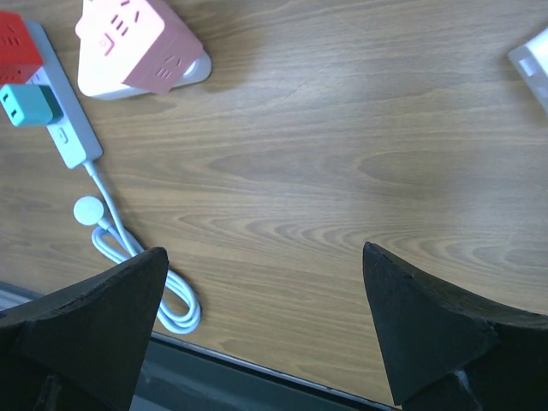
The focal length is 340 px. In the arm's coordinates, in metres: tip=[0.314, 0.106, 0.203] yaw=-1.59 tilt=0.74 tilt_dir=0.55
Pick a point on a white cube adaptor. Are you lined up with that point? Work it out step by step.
White cube adaptor: at (529, 57)
Where the gripper would land, going straight down: (357, 182)
Offset right in the picture ≈ 0.103 m
Offset up in the picture ≈ 0.087 m
Picture right, in the arm's axes = (cos(yaw), sin(yaw)) = (cos(-1.59), sin(-1.59)) = (-0.019, -1.000)
Picture up, in the arm's axes = (-sin(yaw), cos(yaw)) = (1.000, -0.019)
Move = offset right · picture right + offset up · picture up = 0.103 · (-0.019, -1.000) + 0.087 · (1.000, -0.019) = (0.085, -0.105) m
New position = tip + move = (0.314, 0.106) + (0.085, -0.105) = (0.399, 0.001) m
Length of the move = √(0.085² + (-0.105)²) = 0.135 m
Lined up (within 0.02 m)? 0.135 ≥ 0.02, so no
